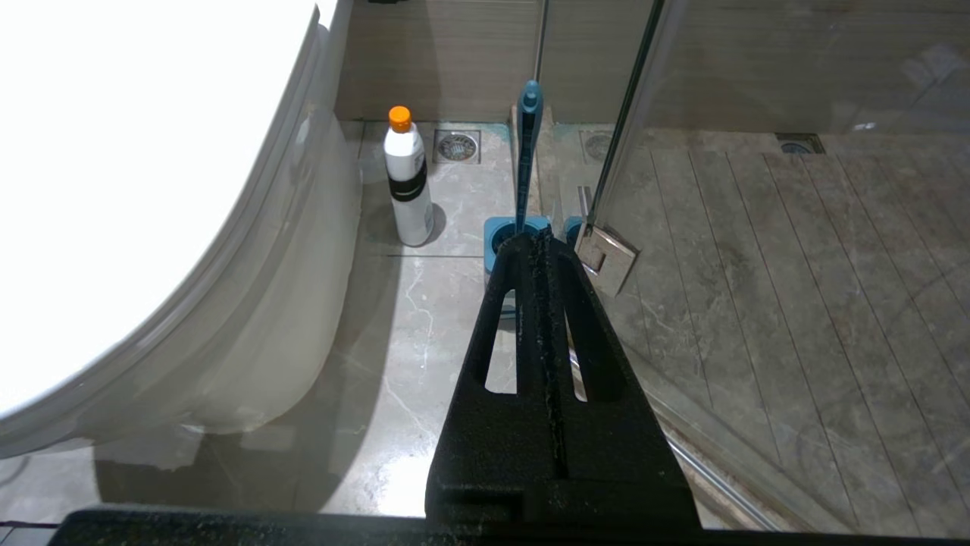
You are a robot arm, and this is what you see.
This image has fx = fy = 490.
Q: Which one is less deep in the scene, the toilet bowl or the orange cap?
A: the toilet bowl
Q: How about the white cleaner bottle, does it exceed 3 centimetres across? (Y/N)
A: Y
